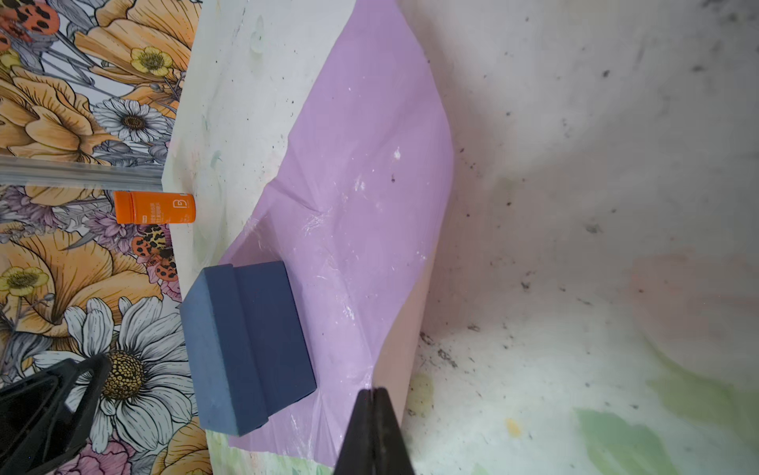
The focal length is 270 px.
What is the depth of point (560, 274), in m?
0.115
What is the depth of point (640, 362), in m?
0.100
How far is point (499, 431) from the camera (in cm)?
14.0
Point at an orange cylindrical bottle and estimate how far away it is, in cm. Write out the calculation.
Location: (140, 206)
Endpoints: (154, 192), (154, 223)
Apparent size = 223 − 192 = 31 px
Real size ≈ 5.1 cm
Distance from the camera = focal length × real size ÷ apparent size = 270 × 5.1 ÷ 31 = 44.4 cm
